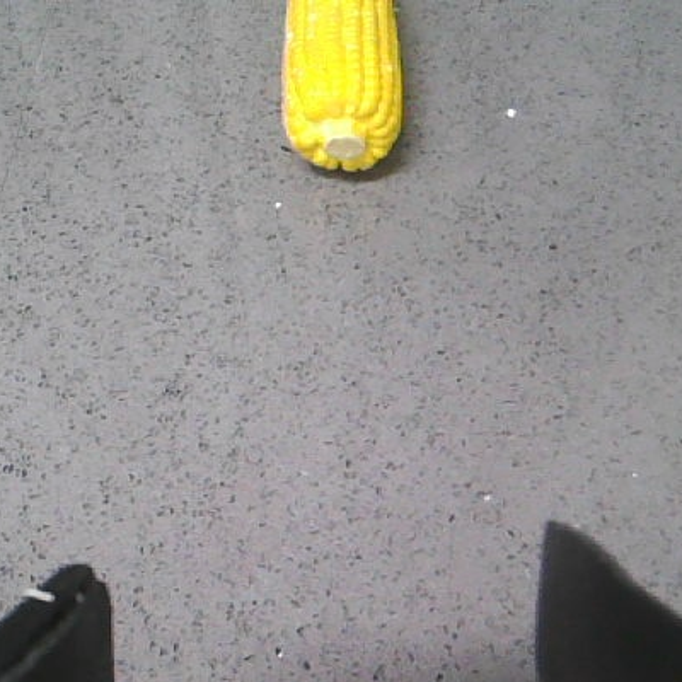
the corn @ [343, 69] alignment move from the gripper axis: 0.01 meters to the right, 0.07 meters up
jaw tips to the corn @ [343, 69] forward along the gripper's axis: 0.27 meters
